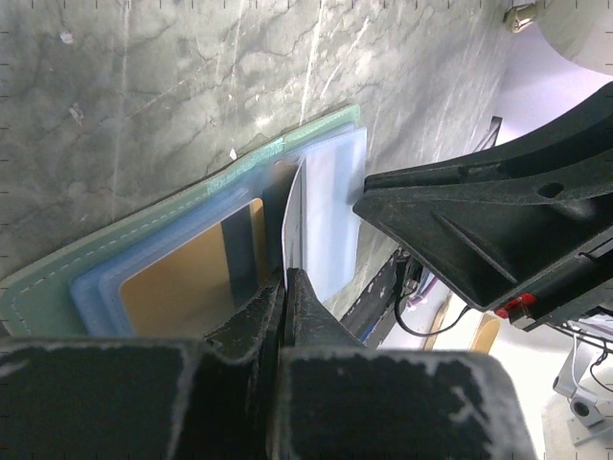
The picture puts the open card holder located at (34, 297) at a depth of 8.7 centimetres.
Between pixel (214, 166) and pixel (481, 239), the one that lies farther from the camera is pixel (481, 239).
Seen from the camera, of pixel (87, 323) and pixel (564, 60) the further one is pixel (564, 60).
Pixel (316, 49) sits 14.5 centimetres from the camera.
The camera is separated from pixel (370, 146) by 21.9 centimetres.
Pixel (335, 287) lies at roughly 21.1 centimetres from the camera.
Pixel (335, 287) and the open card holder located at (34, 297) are 14.9 centimetres apart.
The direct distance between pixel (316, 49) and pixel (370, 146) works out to 8.3 centimetres.
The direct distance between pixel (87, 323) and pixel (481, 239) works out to 15.7 centimetres.
